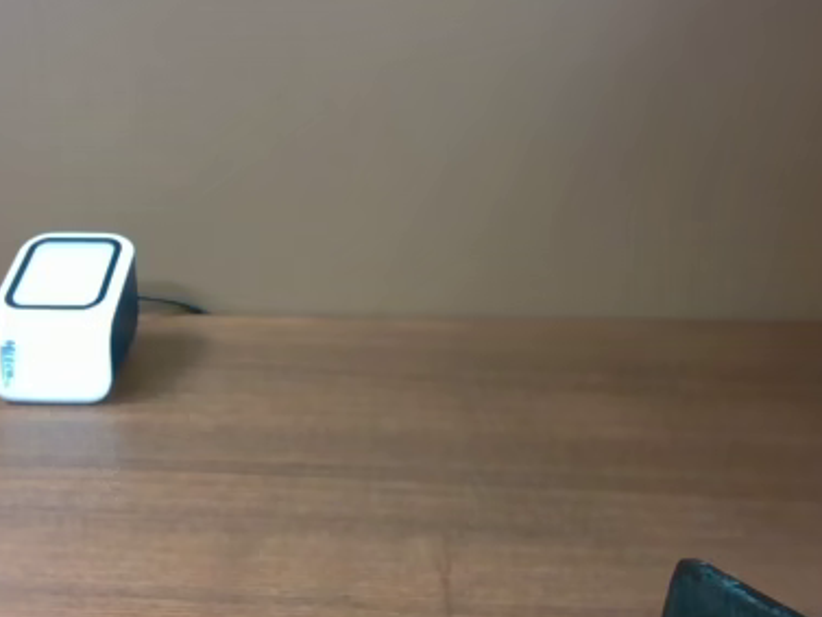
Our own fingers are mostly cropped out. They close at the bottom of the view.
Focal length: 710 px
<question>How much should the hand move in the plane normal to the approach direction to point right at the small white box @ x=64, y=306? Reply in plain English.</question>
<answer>You'd move 0.183 m to the left and 0.116 m down.</answer>
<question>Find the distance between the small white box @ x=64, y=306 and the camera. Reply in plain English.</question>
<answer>Approximately 0.492 m.</answer>
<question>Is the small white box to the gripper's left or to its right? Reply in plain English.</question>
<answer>Going by the photo, left.</answer>
